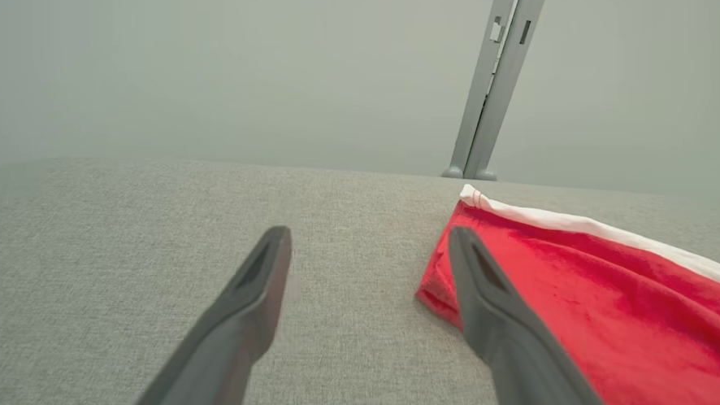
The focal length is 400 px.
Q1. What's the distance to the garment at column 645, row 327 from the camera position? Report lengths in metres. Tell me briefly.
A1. The range from the camera to the garment at column 645, row 327 is 0.242 metres.

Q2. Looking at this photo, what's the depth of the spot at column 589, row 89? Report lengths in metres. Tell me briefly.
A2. The range from the camera to the spot at column 589, row 89 is 0.671 metres.

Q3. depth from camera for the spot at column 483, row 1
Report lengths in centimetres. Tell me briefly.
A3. The camera sees the spot at column 483, row 1 at a depth of 59.2 centimetres.

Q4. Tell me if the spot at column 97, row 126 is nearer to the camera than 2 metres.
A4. Yes

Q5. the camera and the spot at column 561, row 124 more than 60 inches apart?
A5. No

